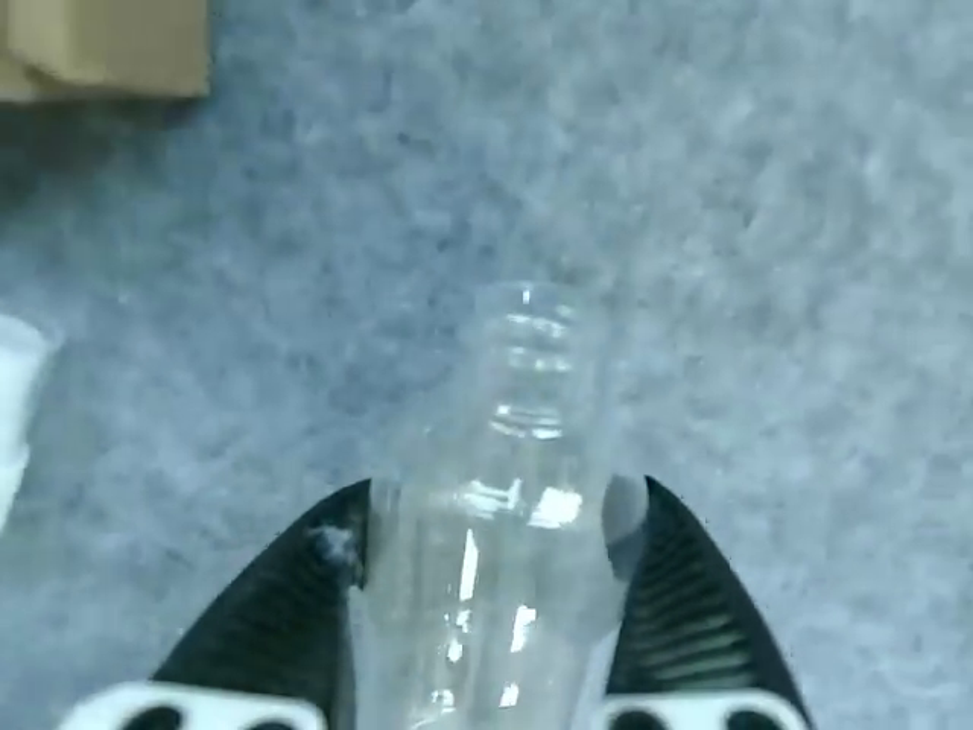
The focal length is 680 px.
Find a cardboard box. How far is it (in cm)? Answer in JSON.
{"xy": [66, 49], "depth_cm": 6.9}
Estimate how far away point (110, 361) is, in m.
0.124
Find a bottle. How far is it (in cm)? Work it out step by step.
Pixel: (494, 593)
Edge pixels: (373, 502), (600, 514)
Apparent size = sqrt((600 - 373)**2 + (514 - 502)**2) = 227 px
Physical size ~ 4.1 cm
Distance from the camera = focal length * physical size / apparent size = 680 * 4.1 / 227 = 12.3 cm
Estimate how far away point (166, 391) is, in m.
0.126
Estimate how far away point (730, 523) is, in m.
0.135
